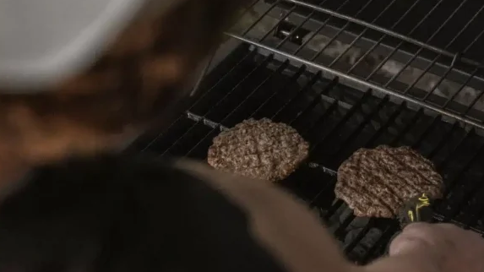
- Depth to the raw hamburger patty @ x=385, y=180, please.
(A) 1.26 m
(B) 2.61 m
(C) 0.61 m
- A
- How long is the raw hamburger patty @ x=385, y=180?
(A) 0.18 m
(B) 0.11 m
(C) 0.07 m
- B
